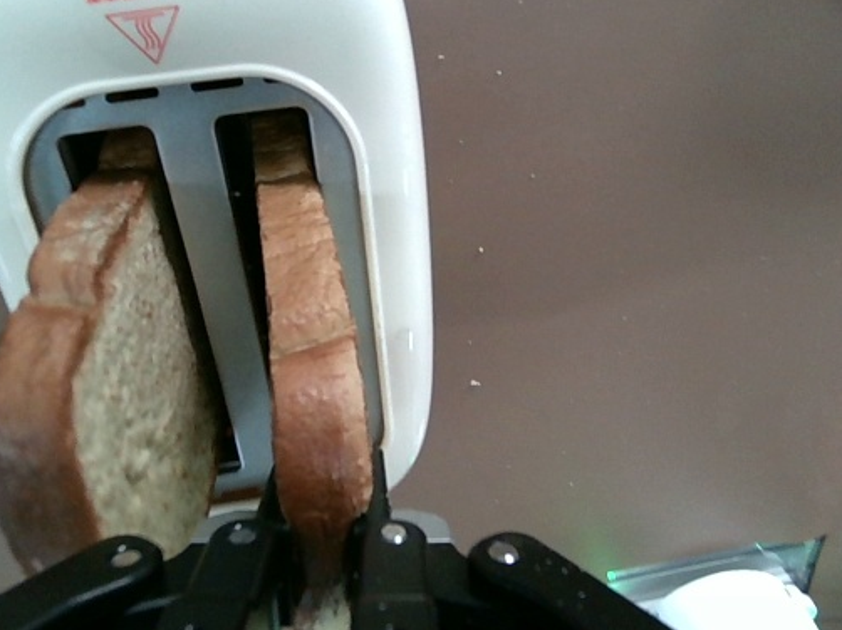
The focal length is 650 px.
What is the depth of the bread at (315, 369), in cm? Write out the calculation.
Real span ≈ 1.8 cm
Opposite edges: (270, 373), (357, 366)
Apparent span = √((357 - 270)² + (373 - 366)²) = 87 px
Distance from the camera = focal length · real span / apparent span = 650 · 1.8 / 87 = 13.4 cm
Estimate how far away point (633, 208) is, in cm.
38.6
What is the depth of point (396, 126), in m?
0.179
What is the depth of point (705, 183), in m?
0.384
